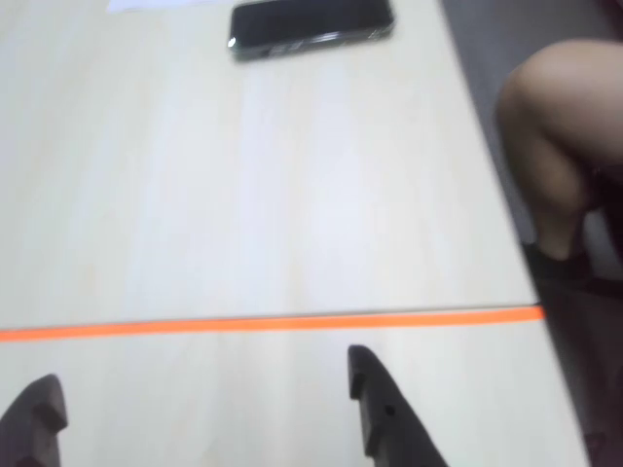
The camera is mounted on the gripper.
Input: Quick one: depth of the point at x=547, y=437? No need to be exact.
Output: 18 centimeters
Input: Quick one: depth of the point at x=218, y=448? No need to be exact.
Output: 20 centimeters
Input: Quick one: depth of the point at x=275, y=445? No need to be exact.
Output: 20 centimeters
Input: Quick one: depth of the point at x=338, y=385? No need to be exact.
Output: 21 centimeters
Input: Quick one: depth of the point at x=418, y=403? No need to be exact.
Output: 20 centimeters
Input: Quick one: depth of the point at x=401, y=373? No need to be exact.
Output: 21 centimeters
